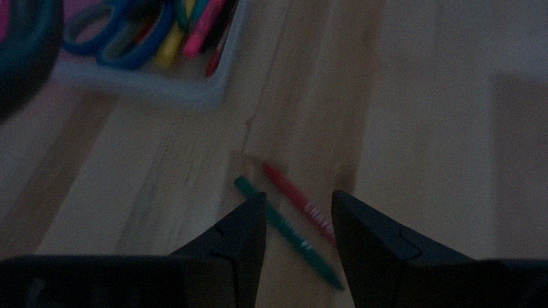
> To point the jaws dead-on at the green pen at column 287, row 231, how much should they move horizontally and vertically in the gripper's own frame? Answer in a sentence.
Relative to where the gripper currently aims, the green pen at column 287, row 231 lies 3 millimeters to the left and 43 millimeters down.
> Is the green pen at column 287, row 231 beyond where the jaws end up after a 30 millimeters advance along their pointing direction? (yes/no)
Yes
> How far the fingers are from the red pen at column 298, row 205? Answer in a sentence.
The red pen at column 298, row 205 is located 63 millimeters from the end effector's fingertips.
